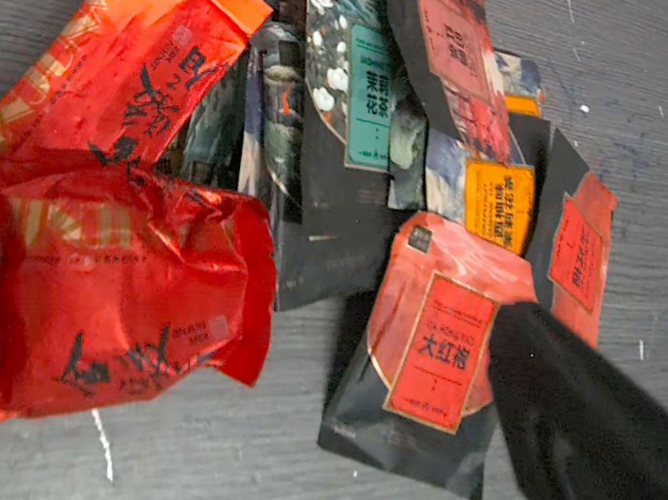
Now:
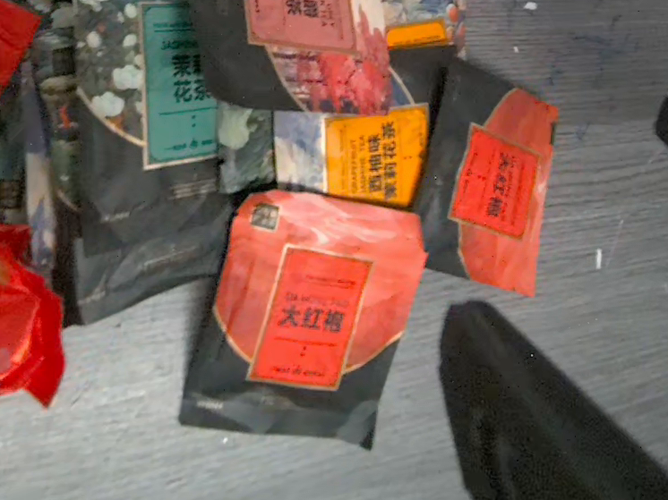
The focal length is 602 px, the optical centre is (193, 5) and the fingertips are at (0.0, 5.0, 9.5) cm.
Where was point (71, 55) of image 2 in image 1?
[296, 48]
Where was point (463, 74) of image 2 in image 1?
[557, 149]
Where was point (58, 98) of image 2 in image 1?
[282, 85]
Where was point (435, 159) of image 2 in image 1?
[540, 218]
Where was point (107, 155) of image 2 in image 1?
[319, 145]
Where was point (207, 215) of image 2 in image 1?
[373, 228]
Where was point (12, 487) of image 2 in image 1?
[169, 491]
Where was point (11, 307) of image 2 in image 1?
[226, 277]
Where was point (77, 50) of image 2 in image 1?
[304, 44]
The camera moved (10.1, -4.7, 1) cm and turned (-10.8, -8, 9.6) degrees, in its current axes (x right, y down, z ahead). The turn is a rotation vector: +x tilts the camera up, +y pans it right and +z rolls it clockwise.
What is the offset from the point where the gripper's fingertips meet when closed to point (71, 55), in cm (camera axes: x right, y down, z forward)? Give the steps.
Same point in image 1: (296, 48)
Lens distortion: small
Without the rotation = (296, 48) rotated by (10.8, 8, -9.6) degrees = (382, -92)
Parallax in x = 382 - 71 = 311 px
Pixels from centre = 382 - 193 = 189 px
Depth = (focal length × move right - pixels from centre × move ahead) / parallax = (602 × 10.1 - 189 × 1) / 311 = (6080.2 - 189) / 311 = 5891.2 / 311 = 18.9 cm
Right of the camera = (x - centre x) × depth / focal length = (71 - 193) × 18.9 / 602 = -3.8 cm
Down from the camera = (y - centre y) × depth / focal length = (55 - 5) × 18.9 / 602 = 1.6 cm
From the fingertips = (right, down, depth) - fingertips = (-3.8, 1.6, 18.9) - (0.0, 5.0, 9.5) = (-3.8, -3.4, 9.4) cm
Between the fingers? no
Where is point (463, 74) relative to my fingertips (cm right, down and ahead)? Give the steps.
Same point in image 1: (557, 149)
Lens distortion: small
Without the rotation = (557, 149) rotated by (10.8, 8, -9.6) degrees = (686, -33)
Parallax in x = 686 - 463 = 223 px
Pixels from centre = 686 - 193 = 493 px
Depth = (focal length × move right - pixels from centre × move ahead) / parallax = (602 × 10.1 - 493 × 1) / 223 = (6080.2 - 493) / 223 = 5587.2 / 223 = 25.1 cm
Right of the camera ≈ 11.2 cm
Down from the camera ≈ 2.7 cm
From the fingertips = (right, down, depth) - fingertips = (11.2, 2.7, 25.1) - (0.0, 5.0, 9.5) = (11.2, -2.3, 15.6) cm
Between the fingers? no
